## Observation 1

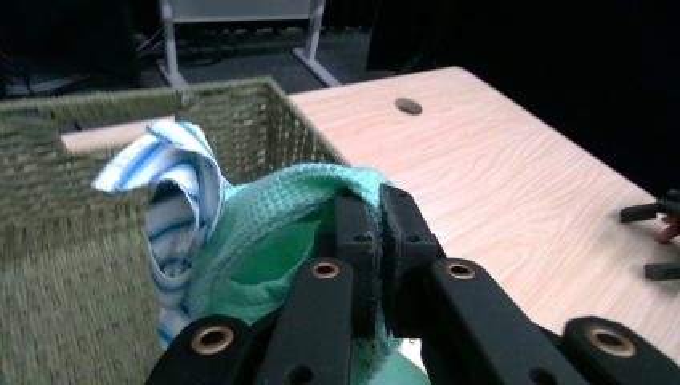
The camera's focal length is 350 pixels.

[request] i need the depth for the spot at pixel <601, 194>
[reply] 0.532 metres.
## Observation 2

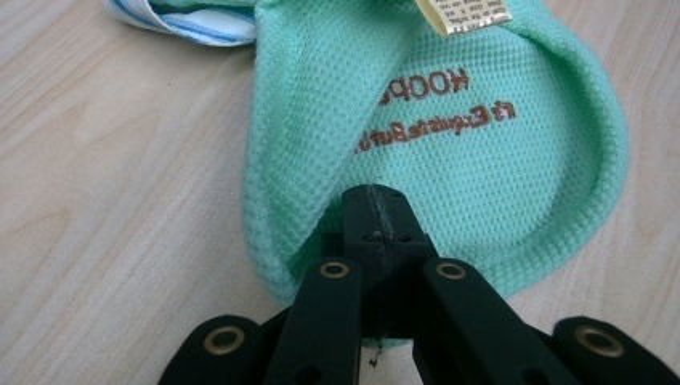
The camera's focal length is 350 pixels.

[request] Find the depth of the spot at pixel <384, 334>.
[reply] 0.078 metres.
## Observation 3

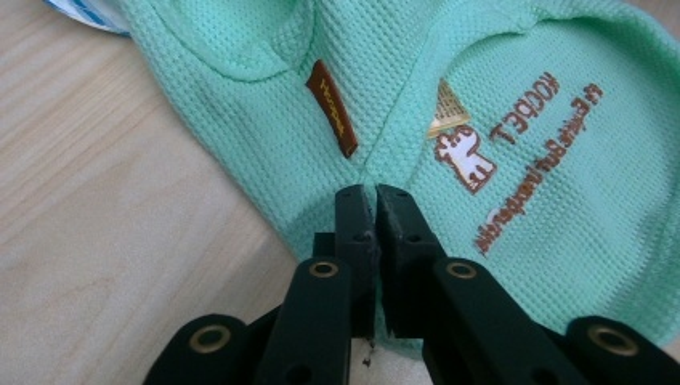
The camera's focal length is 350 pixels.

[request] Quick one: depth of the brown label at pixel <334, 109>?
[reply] 0.103 metres.
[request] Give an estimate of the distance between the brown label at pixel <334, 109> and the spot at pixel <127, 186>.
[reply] 0.070 metres.
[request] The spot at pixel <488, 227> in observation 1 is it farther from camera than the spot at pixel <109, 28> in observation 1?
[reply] No.
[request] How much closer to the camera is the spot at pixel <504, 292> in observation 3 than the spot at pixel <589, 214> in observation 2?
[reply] 0.057 metres.
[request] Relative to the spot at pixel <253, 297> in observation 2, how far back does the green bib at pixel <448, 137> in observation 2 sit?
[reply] 0.023 metres.
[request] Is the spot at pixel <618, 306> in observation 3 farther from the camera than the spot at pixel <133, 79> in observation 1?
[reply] No.
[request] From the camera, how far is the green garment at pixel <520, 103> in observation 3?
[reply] 0.125 metres.
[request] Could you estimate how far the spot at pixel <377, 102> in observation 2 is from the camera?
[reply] 0.100 metres.
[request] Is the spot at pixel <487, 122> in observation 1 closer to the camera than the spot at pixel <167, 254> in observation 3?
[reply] No.
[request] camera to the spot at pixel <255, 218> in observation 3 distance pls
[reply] 0.107 metres.
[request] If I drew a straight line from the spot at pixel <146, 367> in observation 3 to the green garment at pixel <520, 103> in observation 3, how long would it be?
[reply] 0.147 metres.
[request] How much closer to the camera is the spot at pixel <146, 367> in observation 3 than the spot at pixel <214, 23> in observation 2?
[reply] 0.031 metres.
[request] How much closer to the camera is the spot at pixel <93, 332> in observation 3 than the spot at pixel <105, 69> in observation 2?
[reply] 0.025 metres.
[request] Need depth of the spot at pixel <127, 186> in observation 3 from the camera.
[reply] 0.109 metres.
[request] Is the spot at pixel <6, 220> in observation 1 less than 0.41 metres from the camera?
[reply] Yes.
